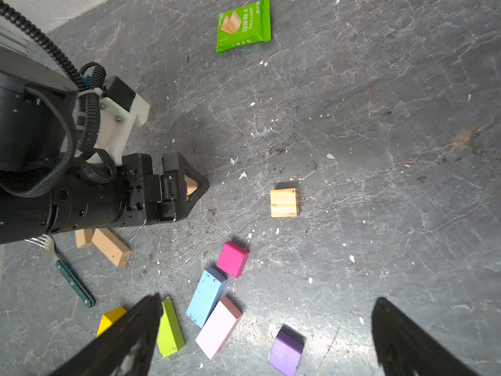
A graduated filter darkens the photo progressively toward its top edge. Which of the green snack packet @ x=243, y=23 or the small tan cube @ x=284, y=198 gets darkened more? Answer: the green snack packet
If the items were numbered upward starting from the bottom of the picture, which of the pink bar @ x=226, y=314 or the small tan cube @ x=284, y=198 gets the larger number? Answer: the small tan cube
